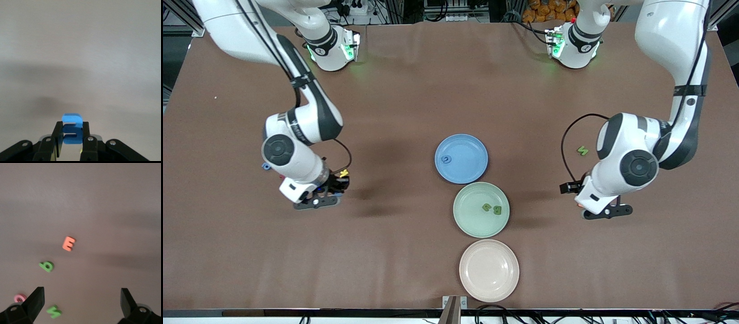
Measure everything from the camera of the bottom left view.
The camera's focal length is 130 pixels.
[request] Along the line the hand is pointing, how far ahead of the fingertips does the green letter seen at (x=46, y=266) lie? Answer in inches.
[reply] 6in
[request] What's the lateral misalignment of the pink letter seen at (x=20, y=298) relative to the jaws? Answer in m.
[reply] Left 0.19m
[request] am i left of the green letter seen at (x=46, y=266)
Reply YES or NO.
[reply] NO
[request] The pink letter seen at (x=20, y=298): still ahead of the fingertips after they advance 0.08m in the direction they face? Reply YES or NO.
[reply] YES
